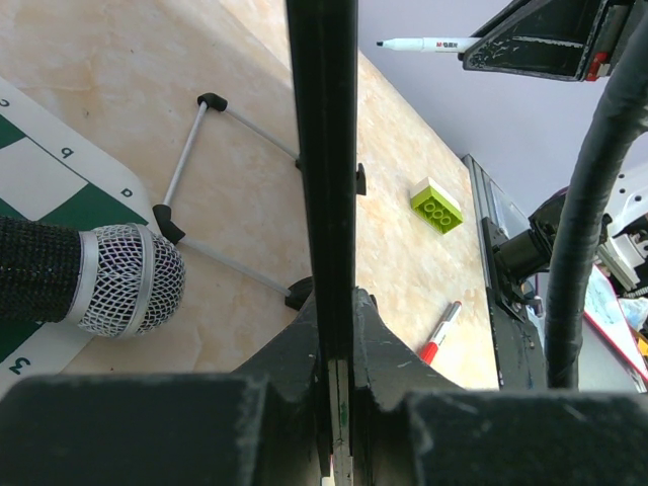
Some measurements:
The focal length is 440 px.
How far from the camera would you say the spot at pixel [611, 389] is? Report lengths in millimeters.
726 mm

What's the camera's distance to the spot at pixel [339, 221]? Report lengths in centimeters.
6.7 cm

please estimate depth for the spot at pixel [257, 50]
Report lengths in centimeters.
46.7 cm

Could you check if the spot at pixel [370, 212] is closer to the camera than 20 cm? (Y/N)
N

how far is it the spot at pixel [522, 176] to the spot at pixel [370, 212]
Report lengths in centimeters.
57.8 cm

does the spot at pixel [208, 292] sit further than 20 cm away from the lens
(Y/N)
Y

